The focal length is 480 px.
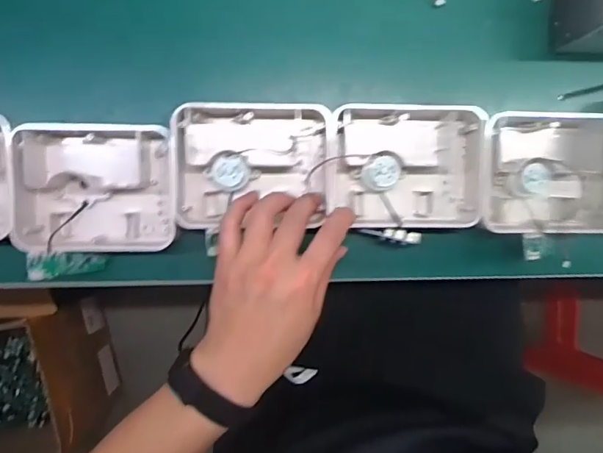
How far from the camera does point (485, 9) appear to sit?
43.4cm

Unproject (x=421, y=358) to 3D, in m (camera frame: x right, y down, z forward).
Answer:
(0.129, 0.141, 0.513)

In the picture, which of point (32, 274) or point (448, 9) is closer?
point (32, 274)

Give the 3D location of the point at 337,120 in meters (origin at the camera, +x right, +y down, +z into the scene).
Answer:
(0.029, -0.086, 0.386)

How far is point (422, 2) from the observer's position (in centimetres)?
44.3

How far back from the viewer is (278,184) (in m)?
0.424

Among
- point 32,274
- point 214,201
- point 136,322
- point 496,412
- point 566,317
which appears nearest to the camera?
point 32,274

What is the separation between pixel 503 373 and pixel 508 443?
0.309ft

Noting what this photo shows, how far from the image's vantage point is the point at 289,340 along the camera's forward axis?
0.349 m

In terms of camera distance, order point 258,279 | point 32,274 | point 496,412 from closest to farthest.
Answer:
point 258,279
point 32,274
point 496,412

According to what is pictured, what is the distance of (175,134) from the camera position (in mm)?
380

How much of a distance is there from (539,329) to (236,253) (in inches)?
37.08

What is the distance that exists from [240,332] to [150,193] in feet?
0.527

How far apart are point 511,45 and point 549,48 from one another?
32 millimetres

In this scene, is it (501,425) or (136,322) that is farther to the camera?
(136,322)

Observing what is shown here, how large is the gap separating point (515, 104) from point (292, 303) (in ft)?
0.944

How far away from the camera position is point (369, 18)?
1.478 ft

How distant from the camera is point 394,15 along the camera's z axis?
449 millimetres

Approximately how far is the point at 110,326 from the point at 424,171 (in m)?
0.963

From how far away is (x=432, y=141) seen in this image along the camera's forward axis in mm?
430

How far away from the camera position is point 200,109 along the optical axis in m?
0.386

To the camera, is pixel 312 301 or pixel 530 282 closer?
pixel 312 301

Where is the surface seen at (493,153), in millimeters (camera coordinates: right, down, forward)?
(158, -60, 393)
